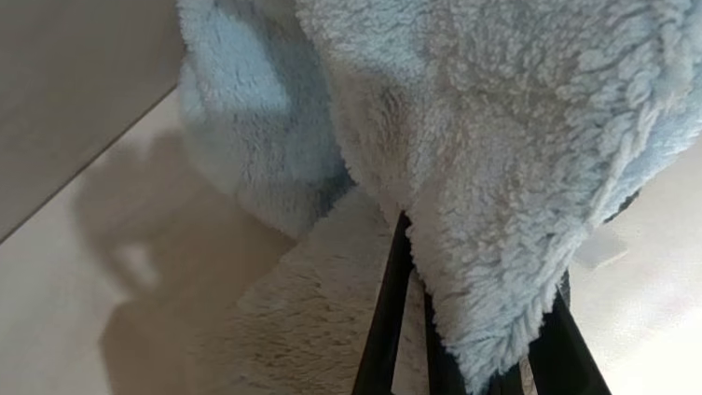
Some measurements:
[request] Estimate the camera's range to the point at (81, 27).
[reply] 168 mm
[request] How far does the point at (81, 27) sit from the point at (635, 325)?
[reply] 182 mm
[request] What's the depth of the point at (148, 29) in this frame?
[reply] 188 mm
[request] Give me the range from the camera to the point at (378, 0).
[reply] 121 mm
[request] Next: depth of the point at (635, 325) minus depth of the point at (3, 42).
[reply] 30 mm
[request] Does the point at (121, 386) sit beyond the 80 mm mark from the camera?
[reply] yes
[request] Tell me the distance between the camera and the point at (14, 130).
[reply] 177 mm
